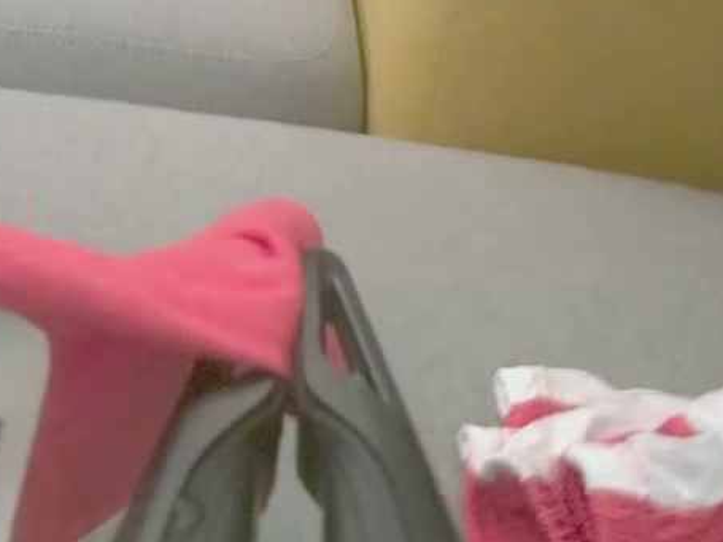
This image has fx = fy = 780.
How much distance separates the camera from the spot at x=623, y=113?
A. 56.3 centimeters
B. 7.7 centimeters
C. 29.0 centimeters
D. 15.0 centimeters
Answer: A
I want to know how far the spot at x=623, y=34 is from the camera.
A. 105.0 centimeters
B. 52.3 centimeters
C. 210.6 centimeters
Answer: B
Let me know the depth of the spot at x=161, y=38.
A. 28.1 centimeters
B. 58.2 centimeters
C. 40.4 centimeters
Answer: B
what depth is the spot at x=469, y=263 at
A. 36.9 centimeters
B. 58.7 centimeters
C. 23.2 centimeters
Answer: A
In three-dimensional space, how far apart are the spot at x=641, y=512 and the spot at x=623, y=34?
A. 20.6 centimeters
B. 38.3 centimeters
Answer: B
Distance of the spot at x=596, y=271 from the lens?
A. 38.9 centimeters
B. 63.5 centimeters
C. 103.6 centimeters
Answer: A
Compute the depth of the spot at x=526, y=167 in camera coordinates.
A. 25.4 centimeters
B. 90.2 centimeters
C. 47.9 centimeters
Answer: C
